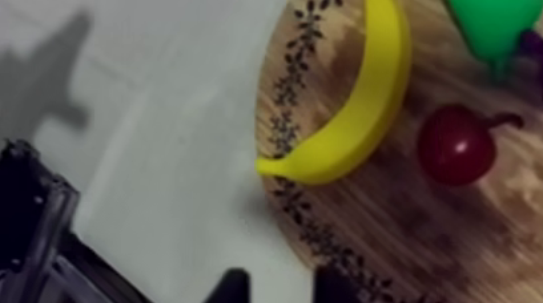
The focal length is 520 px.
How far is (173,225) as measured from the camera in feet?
1.28

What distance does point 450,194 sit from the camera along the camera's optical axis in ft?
1.03

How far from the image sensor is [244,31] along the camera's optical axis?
14.86 inches

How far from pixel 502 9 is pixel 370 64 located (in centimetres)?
8.6

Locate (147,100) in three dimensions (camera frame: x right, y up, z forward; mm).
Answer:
(-100, 42, 406)

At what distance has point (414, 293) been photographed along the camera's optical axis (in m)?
0.32

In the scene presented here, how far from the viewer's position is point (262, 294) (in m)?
0.36

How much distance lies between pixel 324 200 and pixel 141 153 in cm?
15.6

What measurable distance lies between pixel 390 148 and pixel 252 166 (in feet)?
0.33

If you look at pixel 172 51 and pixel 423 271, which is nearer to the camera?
pixel 423 271

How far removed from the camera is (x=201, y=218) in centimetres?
38.2

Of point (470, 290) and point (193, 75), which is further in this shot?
point (193, 75)

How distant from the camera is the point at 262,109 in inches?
14.04

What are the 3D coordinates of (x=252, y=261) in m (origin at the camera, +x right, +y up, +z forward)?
(-0.014, -0.078, 0.365)

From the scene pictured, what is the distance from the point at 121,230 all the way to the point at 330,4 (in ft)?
0.79

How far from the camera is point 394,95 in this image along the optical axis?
0.30 m

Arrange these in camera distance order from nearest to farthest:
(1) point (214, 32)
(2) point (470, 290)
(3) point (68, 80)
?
(2) point (470, 290) → (1) point (214, 32) → (3) point (68, 80)

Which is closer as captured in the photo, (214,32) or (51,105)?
(214,32)

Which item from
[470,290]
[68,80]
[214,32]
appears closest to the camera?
[470,290]

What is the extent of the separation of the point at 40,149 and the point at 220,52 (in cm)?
20.3

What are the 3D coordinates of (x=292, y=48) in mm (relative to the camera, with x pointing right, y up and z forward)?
(14, 71, 354)

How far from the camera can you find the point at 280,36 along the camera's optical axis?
14.02 inches

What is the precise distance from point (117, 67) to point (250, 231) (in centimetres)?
18.1
